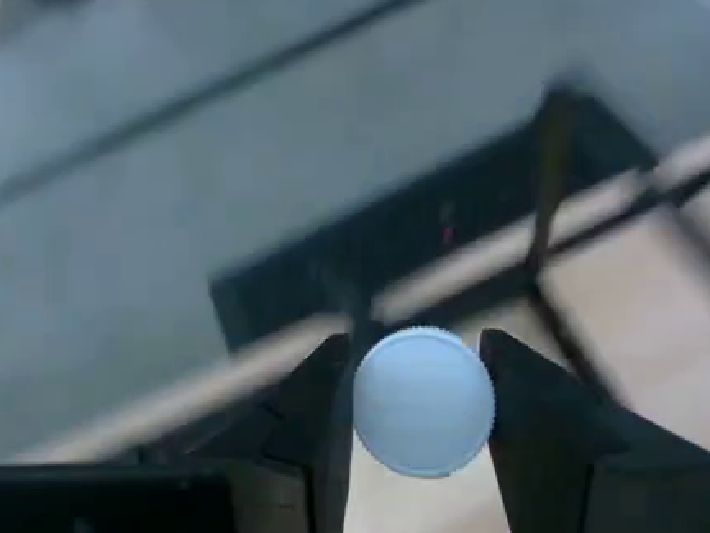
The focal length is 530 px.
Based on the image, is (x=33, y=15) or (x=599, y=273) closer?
(x=599, y=273)

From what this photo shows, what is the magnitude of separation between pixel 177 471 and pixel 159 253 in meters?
1.49

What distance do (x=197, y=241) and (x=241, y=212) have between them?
0.14 meters

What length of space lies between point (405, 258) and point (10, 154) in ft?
5.54

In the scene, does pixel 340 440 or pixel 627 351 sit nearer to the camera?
pixel 340 440

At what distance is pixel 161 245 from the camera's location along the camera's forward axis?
56.71 inches

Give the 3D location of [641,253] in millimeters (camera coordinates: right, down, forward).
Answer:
(156, -7, 285)

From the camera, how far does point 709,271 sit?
10.70 inches

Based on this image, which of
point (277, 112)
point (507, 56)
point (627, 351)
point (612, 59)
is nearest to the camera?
point (627, 351)

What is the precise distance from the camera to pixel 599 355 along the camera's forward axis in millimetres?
266

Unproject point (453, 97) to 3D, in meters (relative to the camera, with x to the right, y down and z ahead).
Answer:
(0.269, -0.463, 1.449)

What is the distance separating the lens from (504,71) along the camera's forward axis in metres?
1.45

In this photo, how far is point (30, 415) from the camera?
4.206 feet

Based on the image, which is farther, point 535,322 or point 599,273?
point 535,322

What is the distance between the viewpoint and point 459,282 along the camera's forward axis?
33.3 centimetres

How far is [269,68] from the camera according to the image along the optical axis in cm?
167.6

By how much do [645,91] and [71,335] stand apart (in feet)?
5.16

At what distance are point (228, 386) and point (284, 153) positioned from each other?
48.47 inches

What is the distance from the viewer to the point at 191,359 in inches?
49.25

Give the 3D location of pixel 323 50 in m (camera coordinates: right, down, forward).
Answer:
(-0.098, -0.679, 1.664)

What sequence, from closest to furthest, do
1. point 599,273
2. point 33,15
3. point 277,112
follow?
point 599,273
point 277,112
point 33,15

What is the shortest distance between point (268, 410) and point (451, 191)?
2.065 feet

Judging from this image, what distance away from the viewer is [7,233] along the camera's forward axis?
63.07 inches
